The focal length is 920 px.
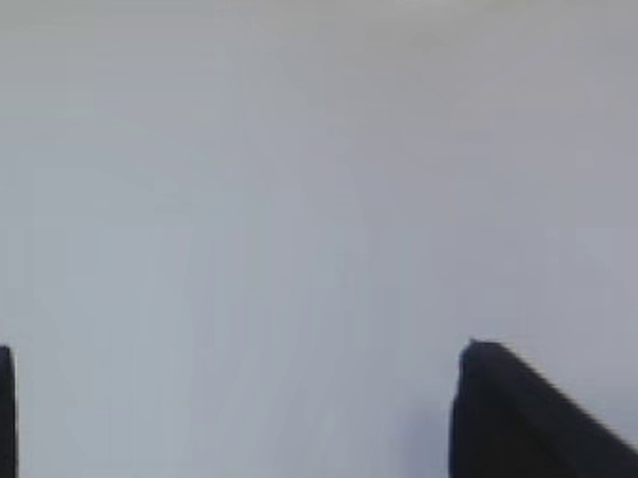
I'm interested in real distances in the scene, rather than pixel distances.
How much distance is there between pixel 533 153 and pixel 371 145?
6.9cm

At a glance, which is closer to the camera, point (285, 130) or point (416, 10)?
point (285, 130)

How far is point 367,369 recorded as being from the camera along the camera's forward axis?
0.359 meters

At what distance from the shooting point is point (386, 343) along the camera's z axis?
0.365 metres

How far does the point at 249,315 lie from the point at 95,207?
0.086 meters

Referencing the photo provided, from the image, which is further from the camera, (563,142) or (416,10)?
(416,10)

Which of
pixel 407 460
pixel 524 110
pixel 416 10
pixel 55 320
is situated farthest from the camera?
pixel 416 10

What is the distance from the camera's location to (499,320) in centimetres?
37.1

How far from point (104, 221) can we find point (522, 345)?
17.6 centimetres

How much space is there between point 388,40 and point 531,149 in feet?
0.290

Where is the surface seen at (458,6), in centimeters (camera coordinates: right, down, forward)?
(6.9, -11.5, 46.3)

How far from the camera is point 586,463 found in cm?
9.3

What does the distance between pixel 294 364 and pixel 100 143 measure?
14.0 cm

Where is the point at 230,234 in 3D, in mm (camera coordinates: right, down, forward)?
(-37, -2, 390)

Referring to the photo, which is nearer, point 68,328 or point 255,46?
point 68,328

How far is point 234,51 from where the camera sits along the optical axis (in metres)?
0.446

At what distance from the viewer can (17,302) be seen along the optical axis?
0.370 metres

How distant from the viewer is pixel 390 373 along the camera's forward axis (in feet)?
1.175

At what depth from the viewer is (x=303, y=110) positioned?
42.7 centimetres

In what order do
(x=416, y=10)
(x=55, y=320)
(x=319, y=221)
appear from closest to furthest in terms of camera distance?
(x=55, y=320) → (x=319, y=221) → (x=416, y=10)

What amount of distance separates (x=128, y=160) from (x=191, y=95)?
0.154 feet

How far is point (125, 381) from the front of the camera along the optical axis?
35.3cm

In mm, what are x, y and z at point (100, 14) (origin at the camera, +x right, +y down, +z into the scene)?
(-111, -115, 460)
